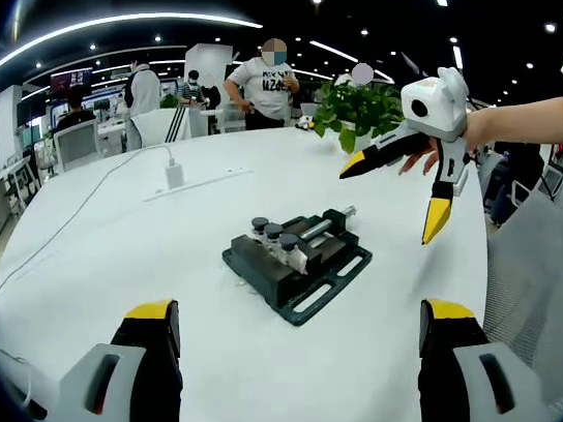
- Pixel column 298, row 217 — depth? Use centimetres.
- It's about 35.3 cm away.
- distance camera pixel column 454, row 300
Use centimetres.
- Depth: 19.4 cm.
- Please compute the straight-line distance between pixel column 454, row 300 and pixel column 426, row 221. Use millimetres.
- I'd say 130 mm.
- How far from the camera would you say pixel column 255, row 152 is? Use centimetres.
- Pixel column 255, row 152 sits about 76.0 cm away.
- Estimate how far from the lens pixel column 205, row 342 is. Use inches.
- Approximately 6.4 in.
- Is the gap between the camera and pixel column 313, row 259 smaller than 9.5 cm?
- No.
